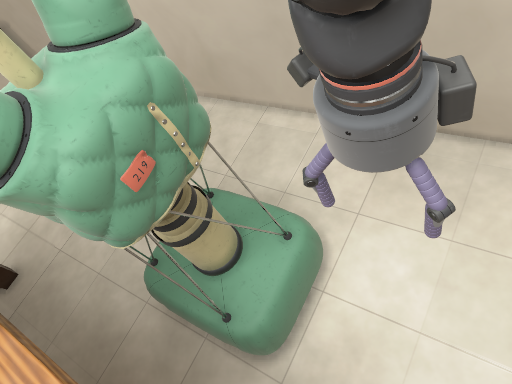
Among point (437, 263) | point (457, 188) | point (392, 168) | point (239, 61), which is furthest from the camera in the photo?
point (239, 61)

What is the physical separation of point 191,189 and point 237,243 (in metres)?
0.281

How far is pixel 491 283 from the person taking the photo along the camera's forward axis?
3.487 ft

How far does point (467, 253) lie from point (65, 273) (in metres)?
1.562

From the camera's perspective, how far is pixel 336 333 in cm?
113.7

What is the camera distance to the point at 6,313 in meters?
1.656

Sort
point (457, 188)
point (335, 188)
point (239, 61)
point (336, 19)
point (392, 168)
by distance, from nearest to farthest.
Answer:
point (336, 19)
point (392, 168)
point (457, 188)
point (335, 188)
point (239, 61)

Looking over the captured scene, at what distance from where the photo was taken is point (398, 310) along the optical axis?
1110 mm

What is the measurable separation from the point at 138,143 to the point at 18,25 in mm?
2347

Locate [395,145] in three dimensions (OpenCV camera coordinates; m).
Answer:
(0.093, -0.031, 0.253)

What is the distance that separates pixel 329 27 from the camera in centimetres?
20.0

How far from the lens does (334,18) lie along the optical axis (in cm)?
20.0

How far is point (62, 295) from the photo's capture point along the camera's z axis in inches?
62.91

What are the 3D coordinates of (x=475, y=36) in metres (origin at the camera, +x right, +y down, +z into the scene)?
(0.583, -0.413, 1.011)

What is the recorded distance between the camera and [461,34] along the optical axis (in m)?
1.025

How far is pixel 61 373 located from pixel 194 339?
74.9cm

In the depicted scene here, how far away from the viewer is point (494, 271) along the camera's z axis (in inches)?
42.37

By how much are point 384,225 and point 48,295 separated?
1.403 meters

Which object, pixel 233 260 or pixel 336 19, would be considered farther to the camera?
pixel 233 260

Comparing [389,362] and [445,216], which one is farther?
[389,362]

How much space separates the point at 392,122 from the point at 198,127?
1.807 ft

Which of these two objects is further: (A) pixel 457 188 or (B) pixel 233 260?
(A) pixel 457 188

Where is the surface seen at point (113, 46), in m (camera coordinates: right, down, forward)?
(-0.229, -0.234, 0.612)
